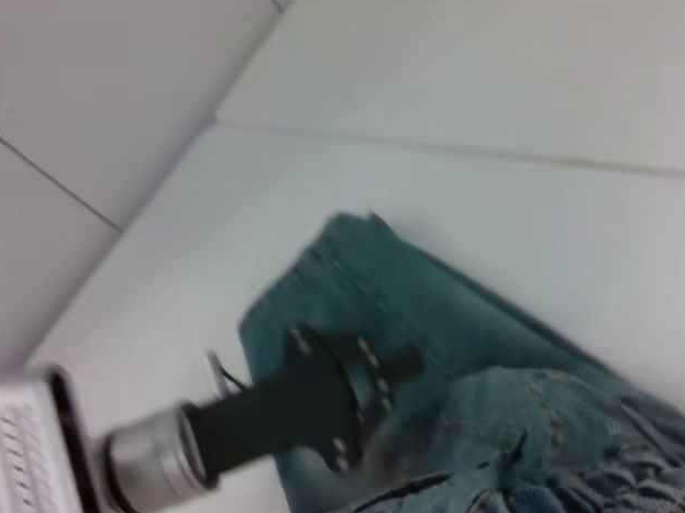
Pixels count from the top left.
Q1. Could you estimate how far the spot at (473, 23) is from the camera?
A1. approx. 0.68 m

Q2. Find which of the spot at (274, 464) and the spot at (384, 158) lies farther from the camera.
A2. the spot at (384, 158)

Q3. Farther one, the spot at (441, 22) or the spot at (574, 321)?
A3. the spot at (441, 22)

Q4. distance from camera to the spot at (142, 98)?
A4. approx. 0.87 m

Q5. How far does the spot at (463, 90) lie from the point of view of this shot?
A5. approx. 0.63 m

